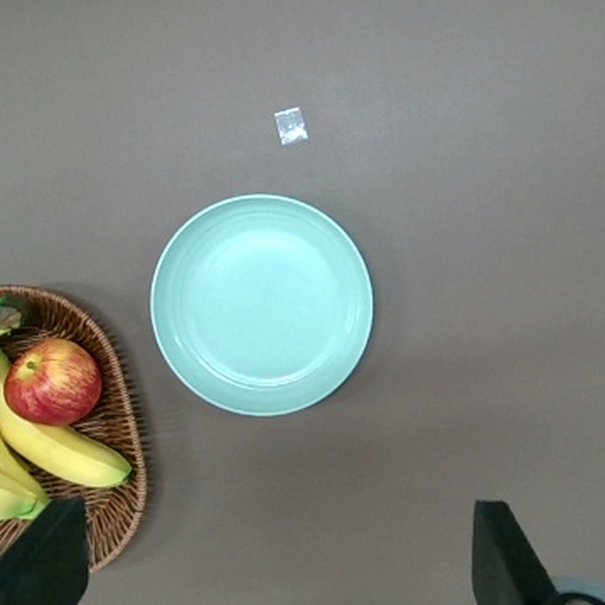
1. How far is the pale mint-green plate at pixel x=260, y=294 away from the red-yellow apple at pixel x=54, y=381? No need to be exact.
~8 inches
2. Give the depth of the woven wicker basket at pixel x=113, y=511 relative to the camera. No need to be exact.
~24 inches
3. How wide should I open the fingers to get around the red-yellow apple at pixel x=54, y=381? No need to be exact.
~3 inches
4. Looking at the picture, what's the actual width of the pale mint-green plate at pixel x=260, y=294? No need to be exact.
~8 inches
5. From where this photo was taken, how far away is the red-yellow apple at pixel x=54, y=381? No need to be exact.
~22 inches
